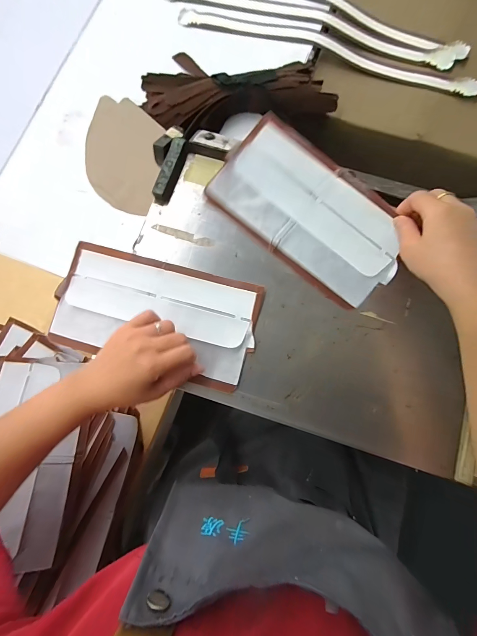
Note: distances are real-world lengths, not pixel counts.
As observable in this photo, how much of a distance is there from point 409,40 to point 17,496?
96.0 centimetres

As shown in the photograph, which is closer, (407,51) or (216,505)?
(216,505)

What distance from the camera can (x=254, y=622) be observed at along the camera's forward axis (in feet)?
0.599

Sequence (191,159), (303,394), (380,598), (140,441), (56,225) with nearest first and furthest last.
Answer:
(380,598)
(303,394)
(191,159)
(140,441)
(56,225)

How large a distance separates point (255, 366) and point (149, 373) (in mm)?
116

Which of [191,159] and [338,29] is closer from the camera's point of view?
[191,159]

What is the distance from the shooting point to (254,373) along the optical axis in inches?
12.78

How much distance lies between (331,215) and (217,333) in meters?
0.193

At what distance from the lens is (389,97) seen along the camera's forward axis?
0.548m

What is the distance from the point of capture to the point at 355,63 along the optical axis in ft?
1.839

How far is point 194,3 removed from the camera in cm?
57.4

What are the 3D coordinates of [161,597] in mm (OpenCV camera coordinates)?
(-49, 175, 183)

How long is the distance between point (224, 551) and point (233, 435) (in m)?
0.245

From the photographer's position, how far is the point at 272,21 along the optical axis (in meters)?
0.567

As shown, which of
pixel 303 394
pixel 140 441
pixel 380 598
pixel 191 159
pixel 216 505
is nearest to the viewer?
pixel 380 598

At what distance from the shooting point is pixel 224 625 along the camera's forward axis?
180 mm

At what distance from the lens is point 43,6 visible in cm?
56.3

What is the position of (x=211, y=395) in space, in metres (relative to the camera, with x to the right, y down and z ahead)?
(-0.031, 0.086, 0.323)

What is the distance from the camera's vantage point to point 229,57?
551mm

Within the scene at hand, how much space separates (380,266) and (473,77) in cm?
50.9

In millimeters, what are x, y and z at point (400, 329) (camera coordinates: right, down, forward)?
(181, 13, 339)

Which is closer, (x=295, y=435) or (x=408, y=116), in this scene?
(x=295, y=435)
